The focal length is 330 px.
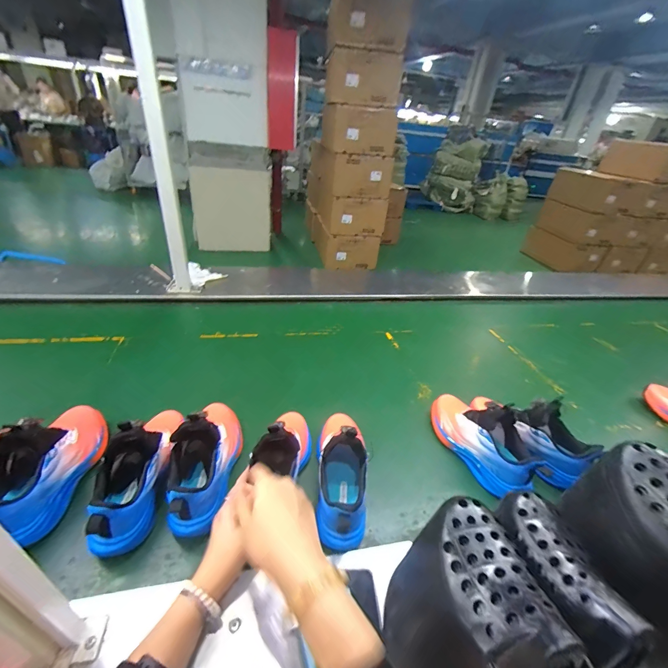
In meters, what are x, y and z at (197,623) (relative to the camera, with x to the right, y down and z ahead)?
(-0.156, 0.331, 0.375)

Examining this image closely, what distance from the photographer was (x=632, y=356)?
1.063m

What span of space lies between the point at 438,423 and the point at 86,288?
3.572ft

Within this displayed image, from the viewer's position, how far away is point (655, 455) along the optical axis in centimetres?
35.6

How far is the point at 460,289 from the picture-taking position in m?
1.361

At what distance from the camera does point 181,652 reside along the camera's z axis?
36.3 centimetres

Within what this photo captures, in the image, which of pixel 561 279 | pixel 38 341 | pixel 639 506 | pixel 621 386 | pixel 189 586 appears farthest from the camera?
pixel 561 279

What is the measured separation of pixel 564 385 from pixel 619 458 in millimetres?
649

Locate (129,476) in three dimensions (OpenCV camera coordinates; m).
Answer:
(-0.335, 0.233, 0.539)

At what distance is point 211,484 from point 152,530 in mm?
118

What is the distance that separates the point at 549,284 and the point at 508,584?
6.712ft

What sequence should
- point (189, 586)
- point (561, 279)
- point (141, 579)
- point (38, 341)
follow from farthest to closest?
point (561, 279)
point (38, 341)
point (141, 579)
point (189, 586)

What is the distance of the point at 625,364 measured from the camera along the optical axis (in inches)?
40.05

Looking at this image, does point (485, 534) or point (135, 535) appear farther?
point (135, 535)

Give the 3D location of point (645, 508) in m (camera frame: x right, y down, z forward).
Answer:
(0.309, 0.174, 0.326)

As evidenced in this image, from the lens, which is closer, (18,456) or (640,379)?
(18,456)

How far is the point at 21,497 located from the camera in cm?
45.5

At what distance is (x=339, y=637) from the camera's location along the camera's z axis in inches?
9.88

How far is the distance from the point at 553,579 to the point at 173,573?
0.470 m

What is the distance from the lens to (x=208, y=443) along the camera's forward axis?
532 mm

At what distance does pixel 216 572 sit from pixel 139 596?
115 millimetres

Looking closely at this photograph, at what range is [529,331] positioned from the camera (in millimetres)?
1149

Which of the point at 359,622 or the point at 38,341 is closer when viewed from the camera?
the point at 359,622
